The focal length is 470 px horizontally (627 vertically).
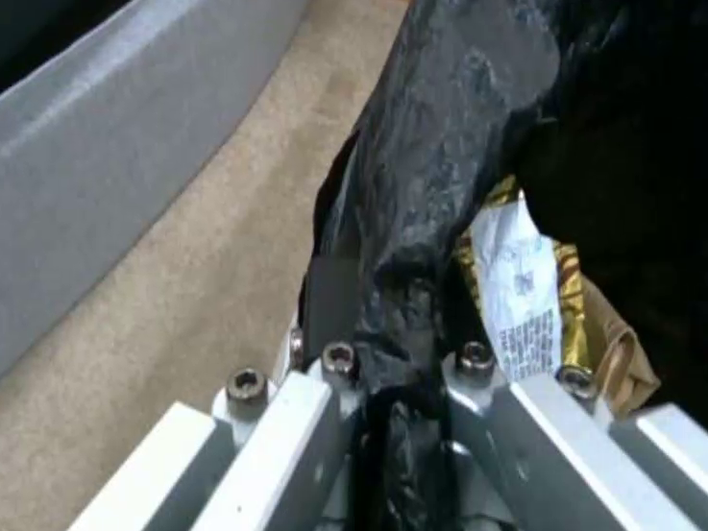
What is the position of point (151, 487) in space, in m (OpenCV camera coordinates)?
(-0.030, 0.025, 0.070)

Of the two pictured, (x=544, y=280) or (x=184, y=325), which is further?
(x=184, y=325)

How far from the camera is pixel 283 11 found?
2.240 feet

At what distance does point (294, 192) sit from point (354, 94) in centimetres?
17.7

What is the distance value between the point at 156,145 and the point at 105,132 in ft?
0.23

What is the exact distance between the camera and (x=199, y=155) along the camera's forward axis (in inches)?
23.31

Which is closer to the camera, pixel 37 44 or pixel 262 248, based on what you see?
pixel 37 44

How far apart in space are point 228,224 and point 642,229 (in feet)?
1.52

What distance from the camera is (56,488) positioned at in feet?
1.38

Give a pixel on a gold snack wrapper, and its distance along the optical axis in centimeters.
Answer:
[536,280], 16.3 centimeters

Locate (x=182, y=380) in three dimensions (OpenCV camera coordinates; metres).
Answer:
(-0.179, 0.090, 0.481)

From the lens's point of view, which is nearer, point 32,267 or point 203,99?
point 32,267

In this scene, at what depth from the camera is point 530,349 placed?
0.16 m

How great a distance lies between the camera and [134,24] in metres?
0.46

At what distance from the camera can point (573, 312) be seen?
169 millimetres

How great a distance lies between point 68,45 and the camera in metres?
0.42

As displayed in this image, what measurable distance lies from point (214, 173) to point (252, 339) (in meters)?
0.20

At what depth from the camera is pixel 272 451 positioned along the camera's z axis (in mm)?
73
